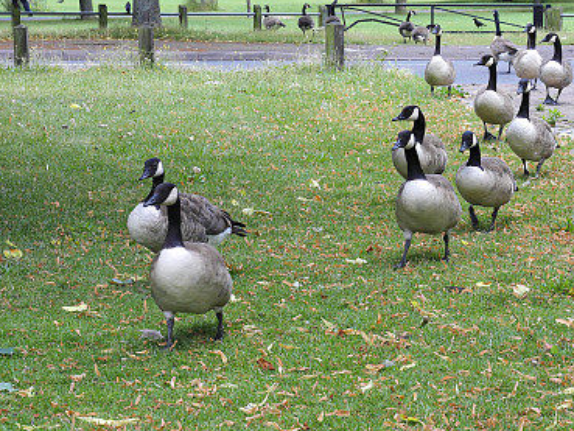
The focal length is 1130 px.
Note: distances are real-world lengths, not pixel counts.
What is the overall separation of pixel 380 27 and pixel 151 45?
1983 centimetres

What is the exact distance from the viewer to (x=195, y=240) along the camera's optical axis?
7.69m

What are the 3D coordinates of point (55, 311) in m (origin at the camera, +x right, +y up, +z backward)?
(-1.47, -0.61, -7.50)

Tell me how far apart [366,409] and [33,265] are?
3553 millimetres

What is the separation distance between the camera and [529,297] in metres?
7.47

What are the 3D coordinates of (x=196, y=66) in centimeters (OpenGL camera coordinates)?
(-176, 293, -2238)

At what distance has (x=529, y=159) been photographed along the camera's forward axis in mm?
10884

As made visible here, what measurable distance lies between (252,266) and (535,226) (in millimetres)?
2517

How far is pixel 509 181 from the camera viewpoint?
8.93 m

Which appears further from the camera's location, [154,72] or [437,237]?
[154,72]

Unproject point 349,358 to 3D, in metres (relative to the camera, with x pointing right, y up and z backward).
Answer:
(0.36, -0.82, -6.51)

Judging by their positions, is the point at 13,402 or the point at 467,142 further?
the point at 467,142

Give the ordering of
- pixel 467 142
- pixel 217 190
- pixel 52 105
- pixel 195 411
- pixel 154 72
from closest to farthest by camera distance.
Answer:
pixel 195 411, pixel 467 142, pixel 217 190, pixel 52 105, pixel 154 72

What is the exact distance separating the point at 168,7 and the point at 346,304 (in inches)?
2241

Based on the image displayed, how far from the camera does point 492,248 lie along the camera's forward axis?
8738 millimetres

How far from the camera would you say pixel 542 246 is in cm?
870

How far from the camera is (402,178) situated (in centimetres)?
1115

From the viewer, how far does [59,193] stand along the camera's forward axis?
1065cm

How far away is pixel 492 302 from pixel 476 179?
1513mm

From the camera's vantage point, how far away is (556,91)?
17.9 meters

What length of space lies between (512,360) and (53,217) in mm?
4764

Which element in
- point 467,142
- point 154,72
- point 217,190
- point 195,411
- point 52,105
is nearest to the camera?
point 195,411

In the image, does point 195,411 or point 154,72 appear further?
point 154,72
